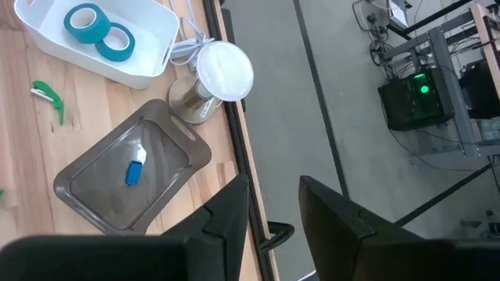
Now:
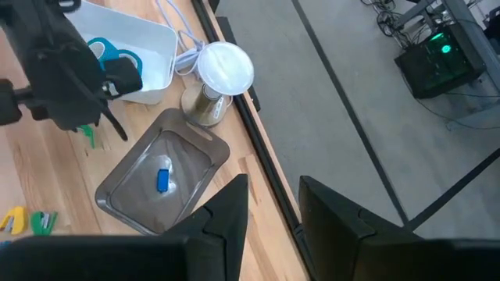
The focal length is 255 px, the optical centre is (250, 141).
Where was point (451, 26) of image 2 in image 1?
[432, 69]
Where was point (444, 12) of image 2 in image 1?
[430, 55]
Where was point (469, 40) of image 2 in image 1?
[445, 86]
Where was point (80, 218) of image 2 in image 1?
[30, 201]
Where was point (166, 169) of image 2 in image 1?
[140, 162]
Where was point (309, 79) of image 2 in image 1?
[296, 89]
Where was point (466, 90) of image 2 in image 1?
[433, 131]
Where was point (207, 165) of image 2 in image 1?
[183, 164]
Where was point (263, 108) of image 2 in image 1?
[248, 111]
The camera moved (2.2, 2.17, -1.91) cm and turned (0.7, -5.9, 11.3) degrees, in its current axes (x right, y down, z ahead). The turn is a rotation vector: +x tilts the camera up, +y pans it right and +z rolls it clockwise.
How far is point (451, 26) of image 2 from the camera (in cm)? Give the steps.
In image 1: (432, 69)
Lens distortion: small
With the camera's turn undone = (432, 69) rotated by (-0.7, 5.9, -11.3) degrees = (454, 27)
Parallax in x = 454 - 451 = 3 px, too small to triangulate
Depth ≈ 224.7 cm
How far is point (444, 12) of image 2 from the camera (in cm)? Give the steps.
In image 1: (430, 55)
Lens distortion: small
With the camera's turn undone = (430, 55) rotated by (-0.7, 5.9, -11.3) degrees = (449, 13)
Parallax in x = 449 - 444 = 5 px, too small to triangulate
Depth ≈ 251.5 cm
